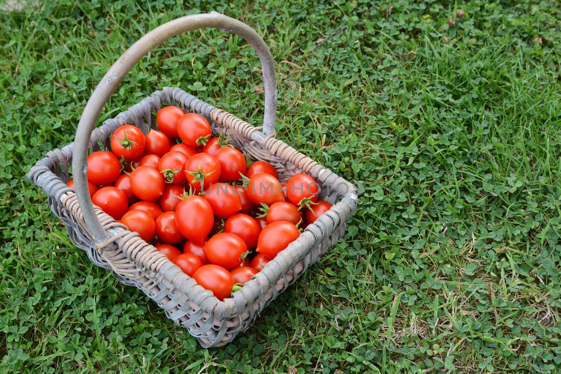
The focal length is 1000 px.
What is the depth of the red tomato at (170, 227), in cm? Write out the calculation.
Edges: (163, 212), (174, 244)
Real size: about 3.8 cm
Size in the image = sqrt((174 - 163)^2 + (244 - 212)^2) = 34 px
Depth = focal length * real size / size in the image = 1000 * 3.8 / 34 = 111.8 cm
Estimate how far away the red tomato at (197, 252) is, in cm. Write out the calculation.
Edges: (183, 248), (209, 262)
Real size: about 3.3 cm
Size in the image = sqrt((209 - 183)^2 + (262 - 248)^2) = 30 px
Depth = focal length * real size / size in the image = 1000 * 3.3 / 30 = 110.0 cm
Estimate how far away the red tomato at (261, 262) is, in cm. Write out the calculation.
Edges: (265, 255), (254, 268)
Real size: about 1.9 cm
Size in the image = sqrt((265 - 254)^2 + (268 - 255)^2) = 17 px
Depth = focal length * real size / size in the image = 1000 * 1.9 / 17 = 111.8 cm
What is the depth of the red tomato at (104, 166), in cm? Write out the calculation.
Edges: (104, 150), (104, 185)
Real size: about 4.0 cm
Size in the image = 185 - 150 = 35 px
Depth = focal length * real size / size in the image = 1000 * 4.0 / 35 = 114.3 cm
